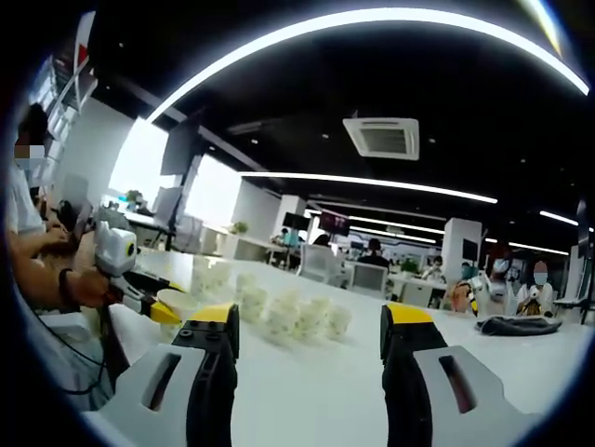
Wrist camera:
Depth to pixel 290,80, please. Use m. 2.14 m
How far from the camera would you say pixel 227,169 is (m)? 5.72 m
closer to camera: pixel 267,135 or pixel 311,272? Pixel 311,272
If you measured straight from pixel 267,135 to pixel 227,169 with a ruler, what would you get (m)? 2.62 m
